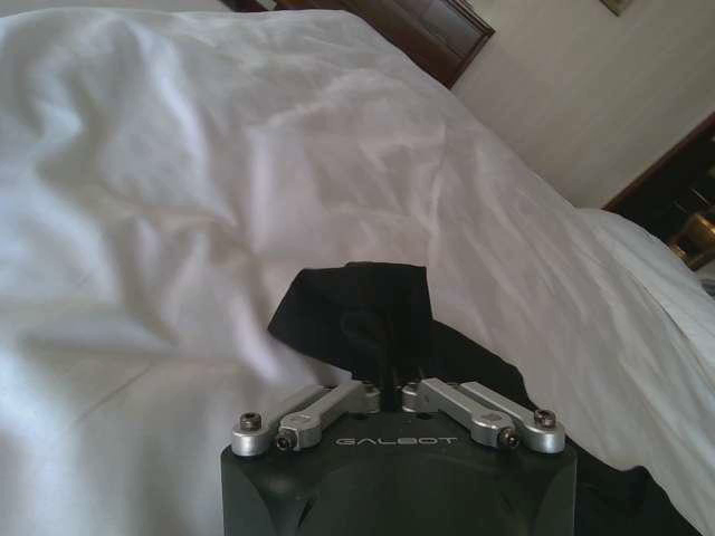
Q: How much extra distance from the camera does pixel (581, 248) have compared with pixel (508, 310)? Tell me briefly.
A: Around 17.5 in, I think.
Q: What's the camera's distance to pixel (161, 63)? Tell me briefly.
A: Around 15.0 in.
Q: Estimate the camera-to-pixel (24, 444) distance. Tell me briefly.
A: Somewhere near 6.0 in.
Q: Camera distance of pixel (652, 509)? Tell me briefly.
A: Its depth is about 15.1 in.
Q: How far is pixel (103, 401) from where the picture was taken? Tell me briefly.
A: 6.9 in.
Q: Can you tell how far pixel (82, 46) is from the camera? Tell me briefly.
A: Roughly 12.9 in from the viewpoint.
